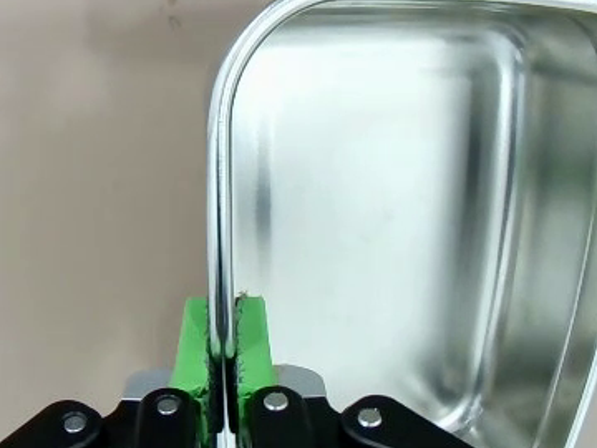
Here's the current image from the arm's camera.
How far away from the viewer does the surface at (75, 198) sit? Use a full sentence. The range from the camera to the surface at (75, 198) is 0.286 m.
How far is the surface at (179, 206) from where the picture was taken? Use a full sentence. The z-distance from the camera to the surface at (179, 206) is 0.298 m.
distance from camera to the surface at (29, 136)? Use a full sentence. The picture puts the surface at (29, 136) at a depth of 0.275 m.
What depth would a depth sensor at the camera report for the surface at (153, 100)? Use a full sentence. The camera's distance to the surface at (153, 100) comes out to 0.285 m.
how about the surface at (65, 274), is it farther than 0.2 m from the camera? Yes
